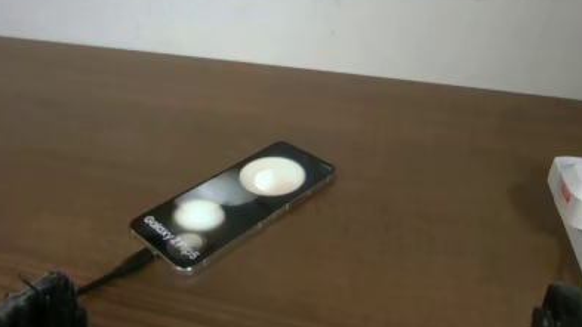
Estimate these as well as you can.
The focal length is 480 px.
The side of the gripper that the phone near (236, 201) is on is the left.
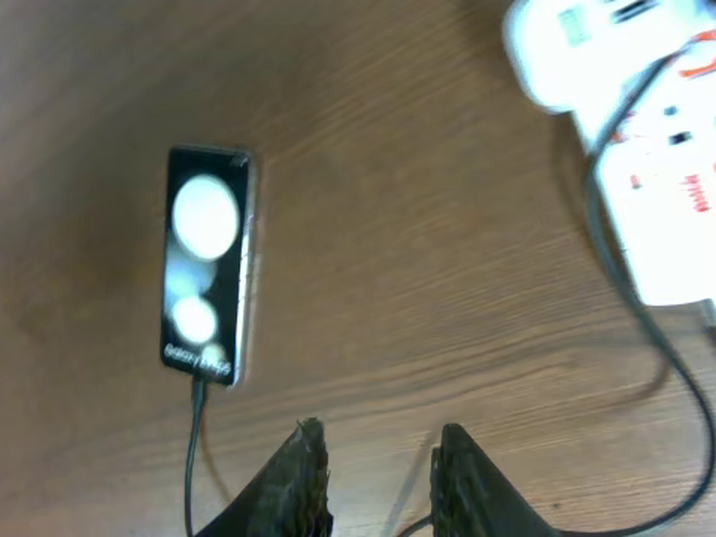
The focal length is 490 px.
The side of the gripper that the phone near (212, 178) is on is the left.
